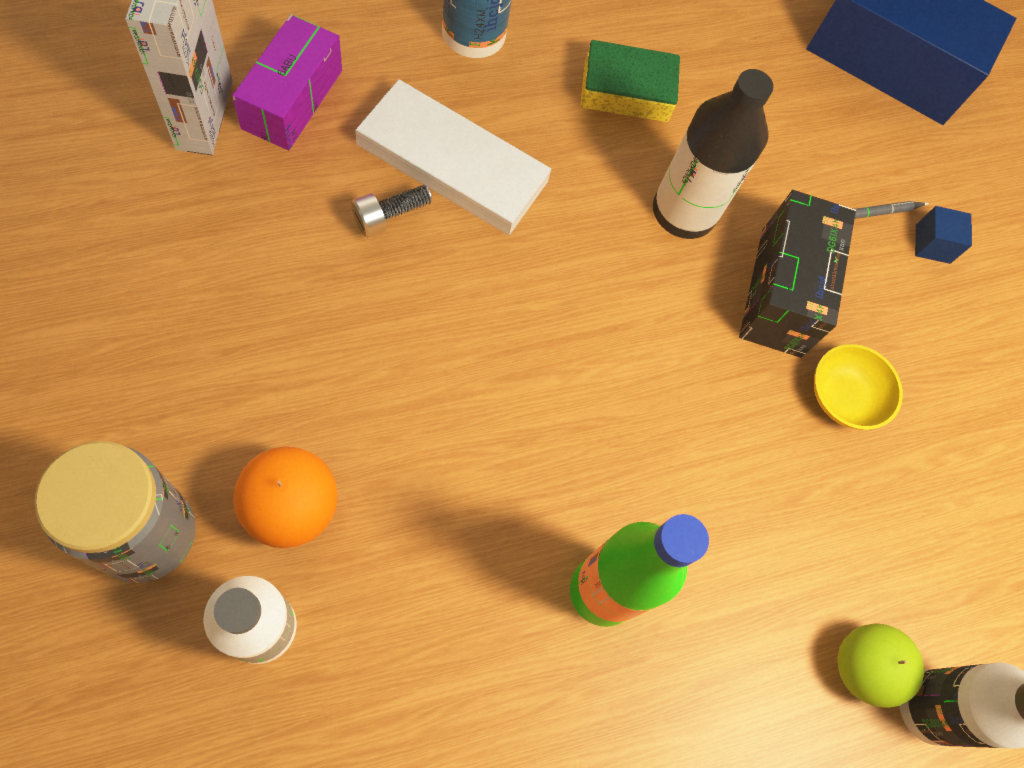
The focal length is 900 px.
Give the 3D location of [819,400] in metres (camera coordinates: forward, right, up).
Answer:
(0.826, 0.283, -0.015)

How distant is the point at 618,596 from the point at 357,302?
372 mm

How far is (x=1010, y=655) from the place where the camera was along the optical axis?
0.788 meters

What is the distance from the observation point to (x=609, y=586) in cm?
63.5

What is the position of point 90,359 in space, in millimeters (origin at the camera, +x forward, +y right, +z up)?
(783, -367, 21)

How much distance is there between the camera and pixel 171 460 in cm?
76.0

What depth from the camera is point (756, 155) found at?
0.779 metres

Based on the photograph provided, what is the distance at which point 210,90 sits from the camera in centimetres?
83.1

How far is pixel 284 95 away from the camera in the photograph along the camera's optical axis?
0.841m

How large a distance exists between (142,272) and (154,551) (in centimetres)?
28.4

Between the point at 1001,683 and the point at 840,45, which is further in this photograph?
the point at 840,45

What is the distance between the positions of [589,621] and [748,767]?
0.171 meters

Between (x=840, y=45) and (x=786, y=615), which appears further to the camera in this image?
(x=840, y=45)

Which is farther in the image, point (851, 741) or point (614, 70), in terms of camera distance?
point (614, 70)

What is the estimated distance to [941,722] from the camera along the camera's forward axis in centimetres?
70.5

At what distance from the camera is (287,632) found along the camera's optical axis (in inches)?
26.72

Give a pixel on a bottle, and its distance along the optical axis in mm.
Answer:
[637,569], 601 mm

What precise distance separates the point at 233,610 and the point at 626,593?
270mm
